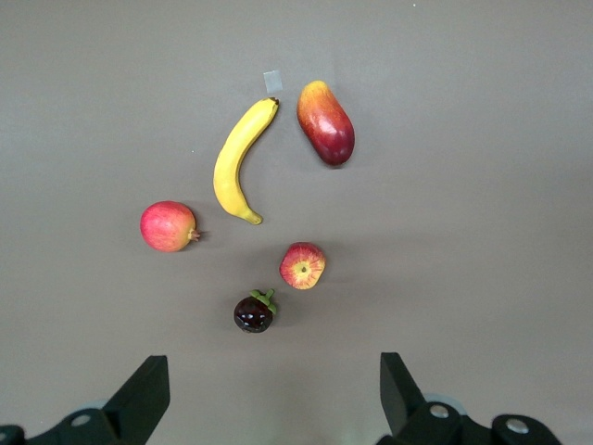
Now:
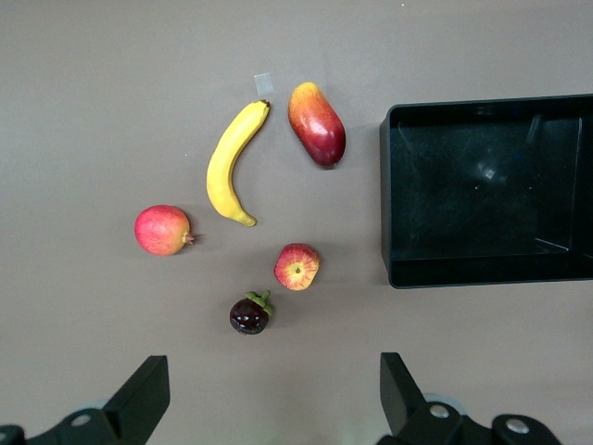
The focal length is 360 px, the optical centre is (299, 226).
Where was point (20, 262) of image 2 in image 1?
[24, 256]
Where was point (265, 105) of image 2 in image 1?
[274, 102]
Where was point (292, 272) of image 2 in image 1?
[298, 270]
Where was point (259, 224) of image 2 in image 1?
[265, 222]
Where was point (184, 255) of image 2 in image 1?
[190, 252]
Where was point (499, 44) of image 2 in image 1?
[510, 46]
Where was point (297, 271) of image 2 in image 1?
[303, 270]
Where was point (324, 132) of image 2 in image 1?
[333, 131]
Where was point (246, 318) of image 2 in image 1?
[251, 316]
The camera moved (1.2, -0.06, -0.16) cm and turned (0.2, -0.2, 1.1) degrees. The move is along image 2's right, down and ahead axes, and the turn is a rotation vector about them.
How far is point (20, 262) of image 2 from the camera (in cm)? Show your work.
Match in image 1: (24, 256)
Lens distortion: small
With the camera's turn undone = (24, 256) rotated by (-0.2, 0.2, -1.1) degrees = (27, 262)
Shift in x = 27 − 20 = 7 px, too small to triangulate
Depth by eye ≈ 60.4 cm
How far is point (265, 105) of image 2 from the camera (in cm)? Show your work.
Match in image 1: (274, 102)
Lens distortion: small
With the camera's turn undone = (274, 102) rotated by (-0.2, 0.2, -1.1) degrees = (273, 104)
Shift in x = 273 − 265 = 8 px, too small to triangulate
Depth by eye ≈ 51.9 cm
